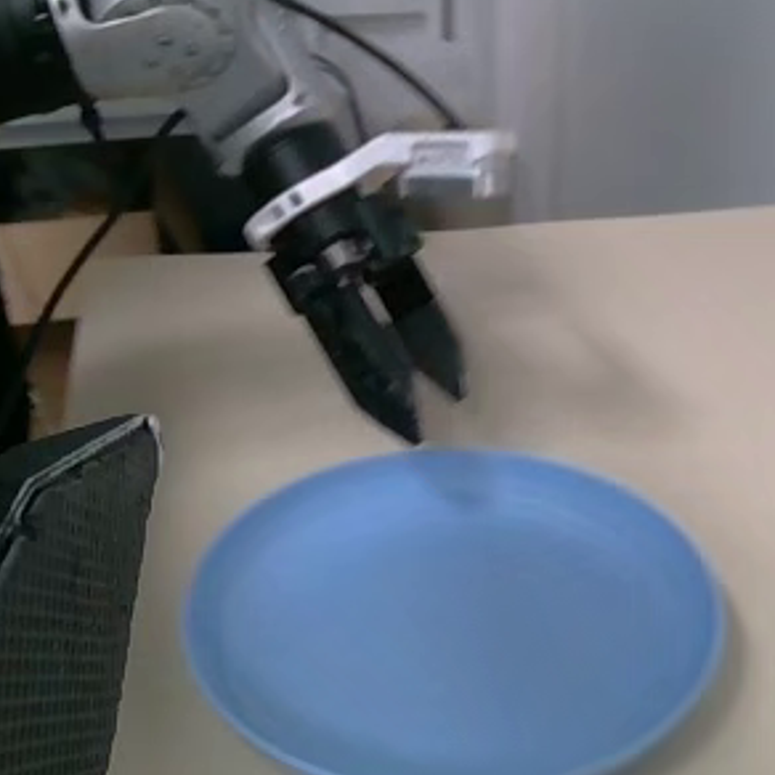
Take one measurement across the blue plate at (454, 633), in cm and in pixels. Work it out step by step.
Real span ≈ 17.8 cm
Endpoints: (187, 633), (725, 633)
Span in the image = 725 - 187 = 538 px
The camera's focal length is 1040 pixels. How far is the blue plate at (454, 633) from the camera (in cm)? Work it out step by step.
Distance = focal length × real span / span in the image = 1040 × 17.8 / 538 = 34.4 cm
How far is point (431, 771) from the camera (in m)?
0.308
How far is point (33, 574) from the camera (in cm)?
7.0
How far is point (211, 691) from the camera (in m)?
0.324
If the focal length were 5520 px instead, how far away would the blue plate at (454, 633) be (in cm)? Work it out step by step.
Distance = focal length × real span / span in the image = 5520 × 17.8 / 538 = 182.6 cm
